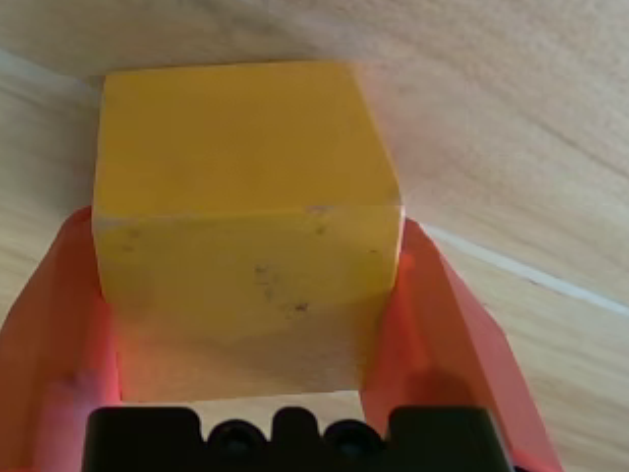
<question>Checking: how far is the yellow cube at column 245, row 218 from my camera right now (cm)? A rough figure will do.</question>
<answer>11</answer>
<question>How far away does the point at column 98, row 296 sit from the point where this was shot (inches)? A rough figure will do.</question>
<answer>5</answer>
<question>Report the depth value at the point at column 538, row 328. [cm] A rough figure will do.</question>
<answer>19</answer>
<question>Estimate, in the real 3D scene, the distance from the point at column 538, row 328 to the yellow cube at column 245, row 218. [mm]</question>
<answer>108</answer>
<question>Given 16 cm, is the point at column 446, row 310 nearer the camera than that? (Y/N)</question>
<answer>Y</answer>
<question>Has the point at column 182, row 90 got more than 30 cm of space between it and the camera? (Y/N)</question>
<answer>N</answer>
